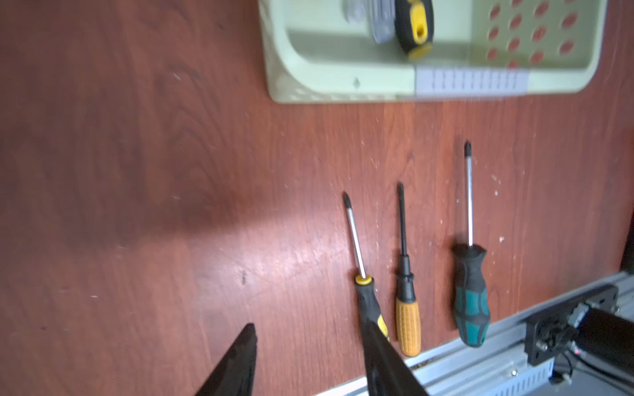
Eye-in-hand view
Reading the picture as a north-up map, is the teal-and-black-handled screwdriver at (472,314) further north than the black-and-yellow handle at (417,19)?
A. no B. yes
=> A. no
Taking x to grow rightward, would the offset dx = x_centre - x_object for the teal-and-black-handled screwdriver at (472,314) be negative or positive?
A. negative B. positive
=> A. negative
